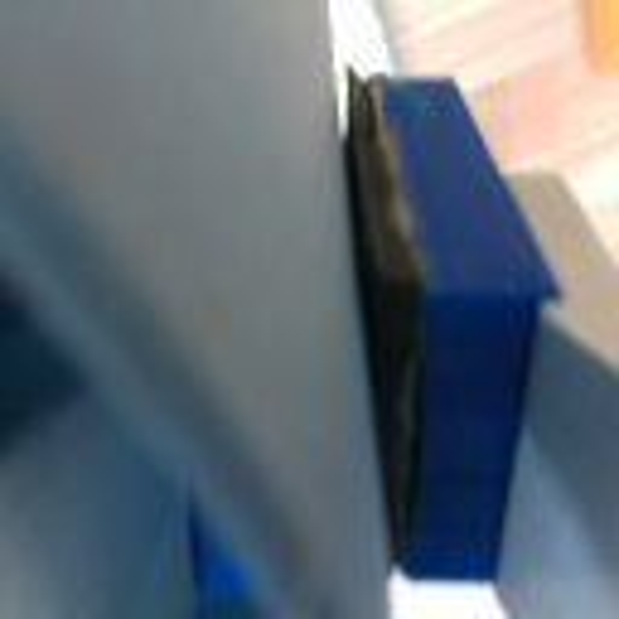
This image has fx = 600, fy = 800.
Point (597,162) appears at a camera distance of 29.8 cm.
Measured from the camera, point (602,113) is 28.8 cm away.
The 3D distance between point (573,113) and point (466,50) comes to 5.9 cm.
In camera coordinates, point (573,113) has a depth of 28.8 cm.
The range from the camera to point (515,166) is 29.7 cm.
